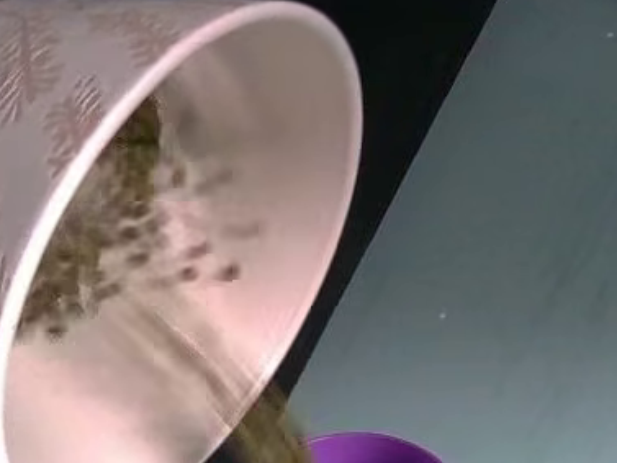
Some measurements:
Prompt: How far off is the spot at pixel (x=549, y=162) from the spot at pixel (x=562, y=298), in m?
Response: Roughly 0.169 m.

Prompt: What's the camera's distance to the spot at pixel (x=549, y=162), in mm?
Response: It's roughly 797 mm from the lens.

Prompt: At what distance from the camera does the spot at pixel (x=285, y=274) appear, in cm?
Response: About 21.7 cm.

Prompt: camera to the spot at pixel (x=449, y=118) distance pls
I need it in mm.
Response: Maybe 849 mm.

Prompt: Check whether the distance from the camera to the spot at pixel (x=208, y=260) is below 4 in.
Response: no

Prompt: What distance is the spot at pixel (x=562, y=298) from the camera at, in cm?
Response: 75.1 cm, roughly.

